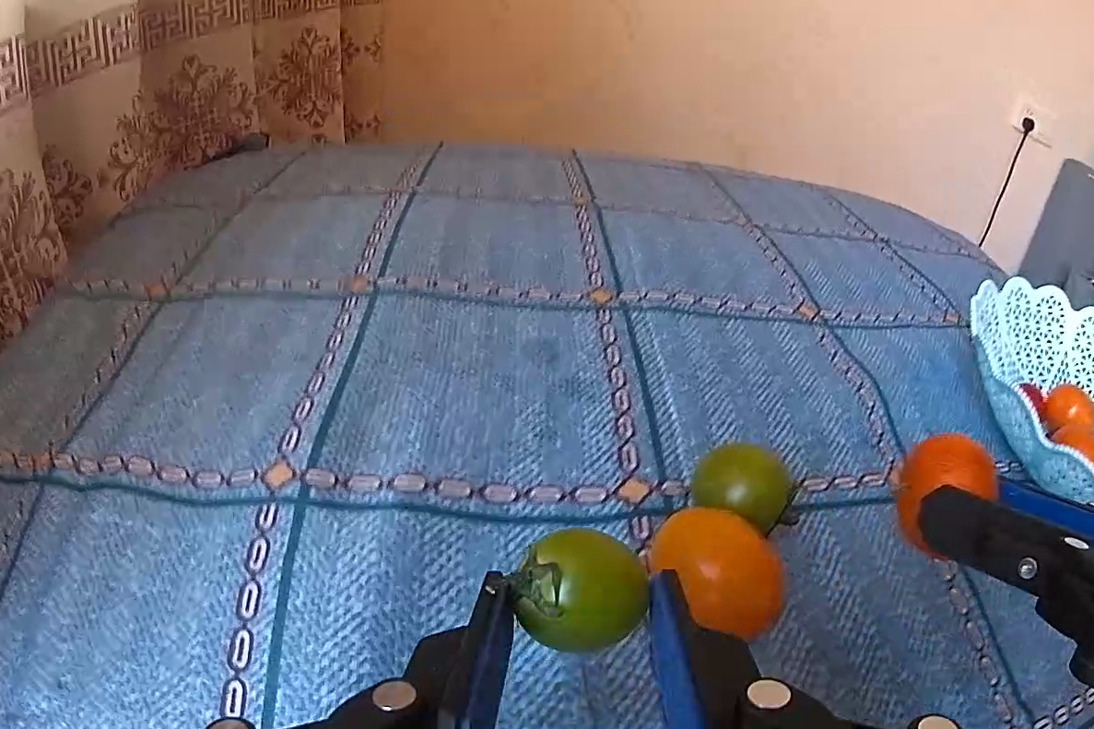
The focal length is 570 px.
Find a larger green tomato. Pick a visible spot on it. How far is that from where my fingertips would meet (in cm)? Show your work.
Where the fingertips would meet: pixel (579, 591), depth ≈ 13.1 cm
Larger green tomato: pixel (579, 584), depth ≈ 11.2 cm
Forward = object depth - fingertip depth = 11.2 - 13.1 = -1.9 cm
Right of the fingertips ≈ 0.0 cm
Down from the fingertips ≈ -0.6 cm
Straight-line distance = sqrt(forward^2 + right^2 + down^2) = sqrt((-1.9)^2 + 0.0^2 + (-0.6)^2) = 2.0 cm
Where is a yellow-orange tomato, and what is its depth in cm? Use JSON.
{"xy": [727, 568], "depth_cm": 15.4}
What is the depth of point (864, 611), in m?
0.178
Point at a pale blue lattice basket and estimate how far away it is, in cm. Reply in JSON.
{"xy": [1029, 335], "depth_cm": 29.2}
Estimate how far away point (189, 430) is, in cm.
18.8
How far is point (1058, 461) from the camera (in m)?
0.187
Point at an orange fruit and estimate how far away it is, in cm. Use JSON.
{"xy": [943, 460], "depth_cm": 14.3}
